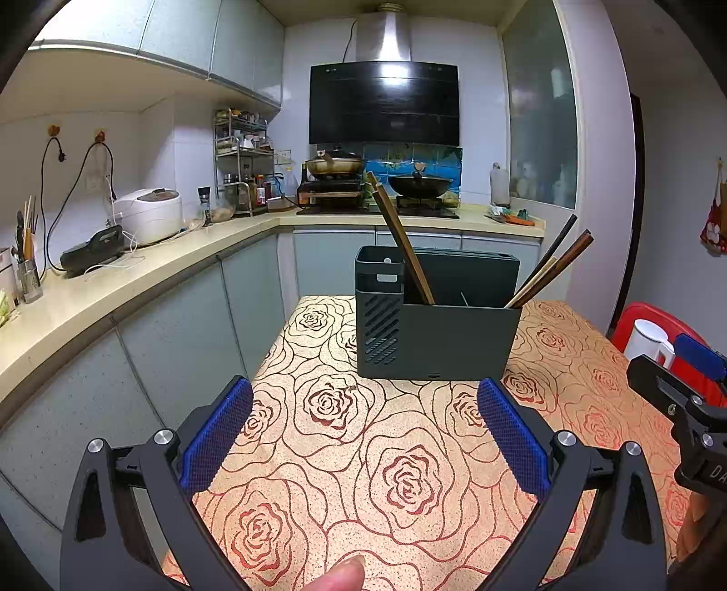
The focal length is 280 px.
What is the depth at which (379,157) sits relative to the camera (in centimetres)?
151.0

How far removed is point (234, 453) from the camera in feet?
0.811

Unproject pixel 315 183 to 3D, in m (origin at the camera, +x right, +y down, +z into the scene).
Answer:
(-0.232, -0.572, 1.264)

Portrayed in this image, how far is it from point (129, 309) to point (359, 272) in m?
0.516

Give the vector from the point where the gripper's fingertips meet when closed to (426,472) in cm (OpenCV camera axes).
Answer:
(6.3, 13.3, 10.4)

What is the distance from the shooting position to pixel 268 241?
1139 millimetres

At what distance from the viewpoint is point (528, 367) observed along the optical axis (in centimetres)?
37.6

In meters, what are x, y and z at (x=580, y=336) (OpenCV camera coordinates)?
(0.446, 0.070, 0.442)

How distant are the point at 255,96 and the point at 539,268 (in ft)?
5.070

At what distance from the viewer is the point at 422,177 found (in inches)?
46.05

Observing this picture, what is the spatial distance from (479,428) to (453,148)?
160.8cm

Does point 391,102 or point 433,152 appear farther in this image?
point 433,152

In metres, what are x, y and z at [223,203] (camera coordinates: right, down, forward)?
(-0.734, -0.514, 1.280)

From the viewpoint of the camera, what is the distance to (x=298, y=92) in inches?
54.24

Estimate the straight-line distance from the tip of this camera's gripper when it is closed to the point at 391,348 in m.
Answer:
0.226

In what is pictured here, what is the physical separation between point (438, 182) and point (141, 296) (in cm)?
124.2

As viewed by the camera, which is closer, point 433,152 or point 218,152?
point 218,152

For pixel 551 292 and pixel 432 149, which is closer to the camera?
pixel 551 292

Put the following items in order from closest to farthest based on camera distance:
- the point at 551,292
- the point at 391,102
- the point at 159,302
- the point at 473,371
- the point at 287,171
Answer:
the point at 473,371 < the point at 159,302 < the point at 551,292 < the point at 391,102 < the point at 287,171

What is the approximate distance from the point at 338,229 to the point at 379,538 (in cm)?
112.8

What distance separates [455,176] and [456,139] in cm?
24.2

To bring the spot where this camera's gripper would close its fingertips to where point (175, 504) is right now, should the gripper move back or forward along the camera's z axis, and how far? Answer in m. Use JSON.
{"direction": "back", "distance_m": 0.090}

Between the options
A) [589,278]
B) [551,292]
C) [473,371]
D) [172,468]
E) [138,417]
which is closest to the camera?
[172,468]

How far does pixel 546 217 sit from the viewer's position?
1.006 meters

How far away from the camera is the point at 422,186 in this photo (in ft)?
3.908

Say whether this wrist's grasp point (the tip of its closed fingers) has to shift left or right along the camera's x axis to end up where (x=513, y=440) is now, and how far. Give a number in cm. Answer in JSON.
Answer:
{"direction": "right", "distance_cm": 5.0}

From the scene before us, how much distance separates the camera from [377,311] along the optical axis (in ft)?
1.088
